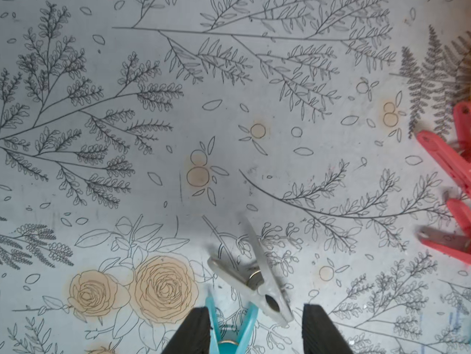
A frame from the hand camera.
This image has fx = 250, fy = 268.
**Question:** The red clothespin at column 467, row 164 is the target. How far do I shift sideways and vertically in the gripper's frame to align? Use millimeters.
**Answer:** Right 119mm, up 31mm

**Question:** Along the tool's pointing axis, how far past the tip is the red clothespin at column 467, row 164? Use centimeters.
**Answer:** 6cm

